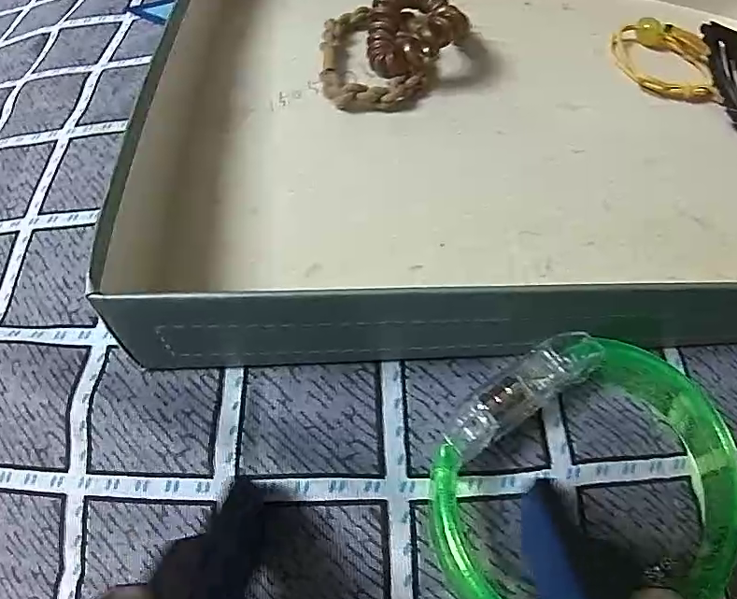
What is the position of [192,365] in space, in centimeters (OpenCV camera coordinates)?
(-4.3, 1.6, 13.6)

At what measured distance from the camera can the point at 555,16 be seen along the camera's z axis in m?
0.23

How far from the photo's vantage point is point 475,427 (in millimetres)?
120

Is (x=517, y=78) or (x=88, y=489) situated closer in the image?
(x=88, y=489)

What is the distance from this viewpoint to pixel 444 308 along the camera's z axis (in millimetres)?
119

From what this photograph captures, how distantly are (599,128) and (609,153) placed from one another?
0.01m

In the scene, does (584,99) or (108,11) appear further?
(108,11)

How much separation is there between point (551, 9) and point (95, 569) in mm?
272

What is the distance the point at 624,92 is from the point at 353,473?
0.17 metres

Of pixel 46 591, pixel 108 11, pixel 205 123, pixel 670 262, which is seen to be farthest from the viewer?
pixel 108 11

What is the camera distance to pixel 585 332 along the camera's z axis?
130 millimetres

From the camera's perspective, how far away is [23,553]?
113 mm

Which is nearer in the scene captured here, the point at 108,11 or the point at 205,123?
the point at 205,123

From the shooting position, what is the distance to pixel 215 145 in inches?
6.99

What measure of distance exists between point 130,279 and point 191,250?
0.03 metres

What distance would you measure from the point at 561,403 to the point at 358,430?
51 mm

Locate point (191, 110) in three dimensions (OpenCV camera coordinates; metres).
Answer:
(-0.059, -0.063, 0.178)

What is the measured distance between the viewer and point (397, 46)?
0.19 meters

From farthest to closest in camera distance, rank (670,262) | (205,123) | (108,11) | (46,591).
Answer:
(108,11) → (205,123) → (670,262) → (46,591)

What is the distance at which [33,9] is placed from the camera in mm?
252

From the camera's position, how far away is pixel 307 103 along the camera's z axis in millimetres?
189

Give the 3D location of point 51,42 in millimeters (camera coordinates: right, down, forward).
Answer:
(-153, -126, 228)

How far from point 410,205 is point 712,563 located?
0.12 meters
